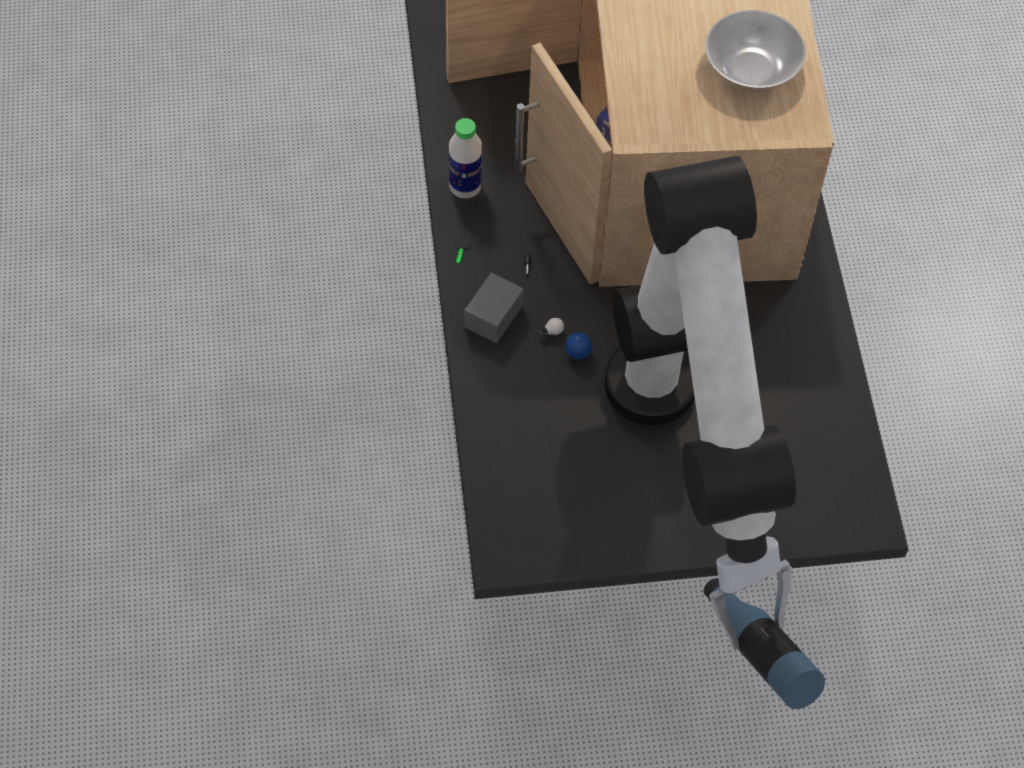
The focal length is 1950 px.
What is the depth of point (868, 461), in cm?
281.5
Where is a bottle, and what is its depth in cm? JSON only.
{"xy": [772, 652], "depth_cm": 246.6}
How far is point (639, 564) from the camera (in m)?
2.723
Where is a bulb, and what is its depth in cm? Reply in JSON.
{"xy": [552, 327], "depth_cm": 289.4}
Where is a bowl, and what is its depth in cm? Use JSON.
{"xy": [755, 50], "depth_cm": 277.2}
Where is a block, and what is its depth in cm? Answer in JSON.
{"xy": [493, 307], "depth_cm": 288.1}
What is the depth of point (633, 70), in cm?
275.4
